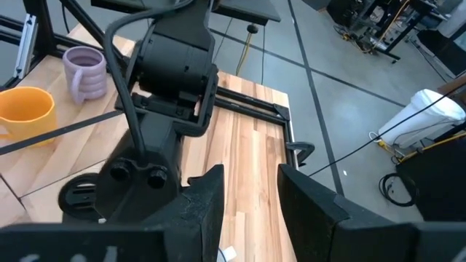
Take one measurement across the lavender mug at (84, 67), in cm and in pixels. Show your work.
Actual span ≈ 12.7 cm
Opposite edges: (81, 46), (91, 99)
Span in the image = √((91 − 81)² + (99 − 46)²) = 54 px
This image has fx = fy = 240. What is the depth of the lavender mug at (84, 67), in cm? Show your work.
Depth = focal length × actual span ÷ span in the image = 240 × 12.7 ÷ 54 = 56.4 cm
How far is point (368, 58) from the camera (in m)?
4.177
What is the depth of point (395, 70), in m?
4.267
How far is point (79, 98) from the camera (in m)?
0.568
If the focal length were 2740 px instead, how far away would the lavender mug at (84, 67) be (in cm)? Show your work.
Depth = focal length × actual span ÷ span in the image = 2740 × 12.7 ÷ 54 = 644.4 cm
